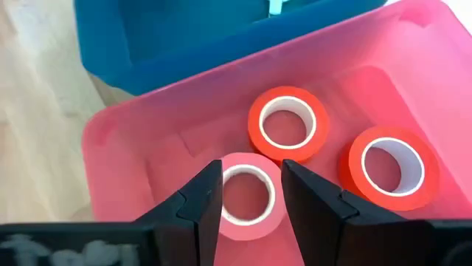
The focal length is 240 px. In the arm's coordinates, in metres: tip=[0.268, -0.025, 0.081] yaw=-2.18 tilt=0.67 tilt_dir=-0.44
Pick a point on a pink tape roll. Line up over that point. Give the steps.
Pink tape roll: at (240, 229)
Going straight down, the gripper lands at: (262, 188)
Error right in the image ≈ -0.016 m
Error up in the image ≈ -0.029 m
Image right, in the arm's axes = (cos(yaw), sin(yaw)) = (cos(-2.18), sin(-2.18)) = (-0.572, -0.820)
Image up, in the arm's axes = (-sin(yaw), cos(yaw)) = (0.820, -0.572)
Move = error right × image right + error up × image up = -0.016 × (-0.572, -0.820) + (-0.029) × (0.820, -0.572) = (-0.015, 0.030) m
Target = tip + move = (0.268, -0.025) + (-0.015, 0.030) = (0.253, 0.005) m
Length of the move = √((-0.015)² + 0.030²) = 0.034 m
Lined up before the move (within 0.02 m)? 0.034 ≥ 0.02, so no
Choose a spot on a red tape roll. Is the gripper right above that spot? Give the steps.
Red tape roll: at (394, 140)
Going straight down, the gripper lands at: (262, 188)
Error right in the image ≈ 0.098 m
Error up in the image ≈ 0.031 m
Image right, in the arm's axes = (cos(yaw), sin(yaw)) = (cos(-2.18), sin(-2.18)) = (-0.572, -0.820)
Image up, in the arm's axes = (-sin(yaw), cos(yaw)) = (0.820, -0.572)
Move = error right × image right + error up × image up = 0.098 × (-0.572, -0.820) + 0.031 × (0.820, -0.572) = (-0.031, -0.098) m
Target = tip + move = (0.268, -0.025) + (-0.031, -0.098) = (0.237, -0.123) m
Length of the move = √((-0.031)² + (-0.098)²) = 0.103 m
Lined up (within 0.02 m)? 0.103 ≥ 0.02, so no
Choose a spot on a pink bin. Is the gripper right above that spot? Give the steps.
Pink bin: at (382, 65)
Going straight down, the gripper lands at: (262, 188)
Error right in the image ≈ 0.113 m
Error up in the image ≈ 0.108 m
Image right, in the arm's axes = (cos(yaw), sin(yaw)) = (cos(-2.18), sin(-2.18)) = (-0.572, -0.820)
Image up, in the arm's axes = (-sin(yaw), cos(yaw)) = (0.820, -0.572)
Move = error right × image right + error up × image up = 0.113 × (-0.572, -0.820) + 0.108 × (0.820, -0.572) = (0.024, -0.154) m
Target = tip + move = (0.268, -0.025) + (0.024, -0.154) = (0.292, -0.179) m
Length of the move = √(0.024² + (-0.154)²) = 0.156 m
Lined up (within 0.02 m)? 0.156 ≥ 0.02, so no
